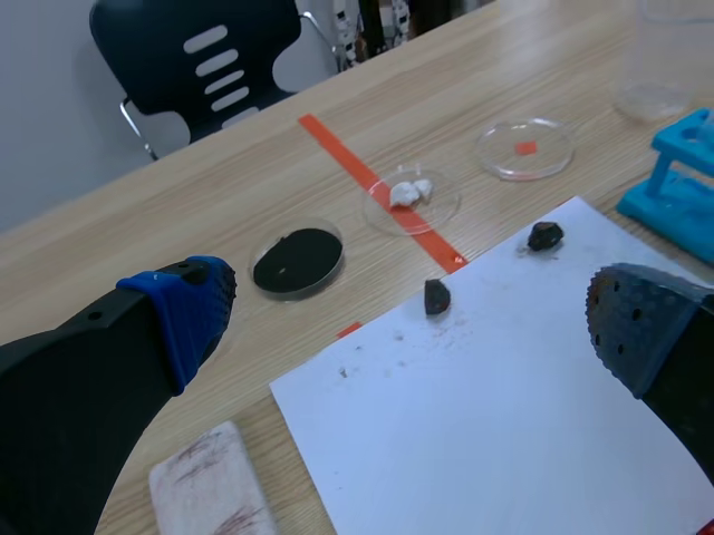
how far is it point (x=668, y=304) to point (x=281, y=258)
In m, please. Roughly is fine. roughly 0.34 m
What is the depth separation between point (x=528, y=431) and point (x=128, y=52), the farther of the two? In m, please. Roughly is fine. roughly 0.61 m
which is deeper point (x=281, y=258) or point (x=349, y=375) point (x=281, y=258)
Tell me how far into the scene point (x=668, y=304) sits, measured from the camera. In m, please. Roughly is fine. roughly 0.08 m
